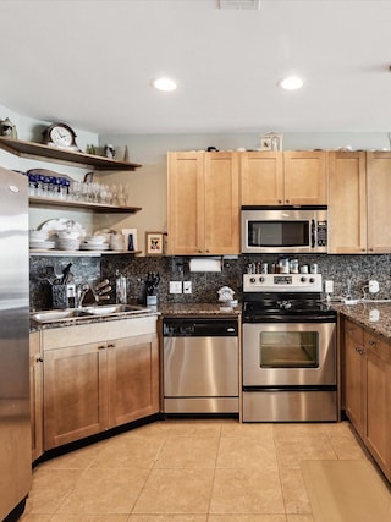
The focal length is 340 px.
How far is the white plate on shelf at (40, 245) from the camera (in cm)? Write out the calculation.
Endpoints: (29, 245), (54, 245)
Actual size ≈ 20.2 cm
Size in pixels = 54 − 29 = 25 px
Distance = focal length × actual size / size in pixels = 340 × 20.2 / 25 = 274.7 cm
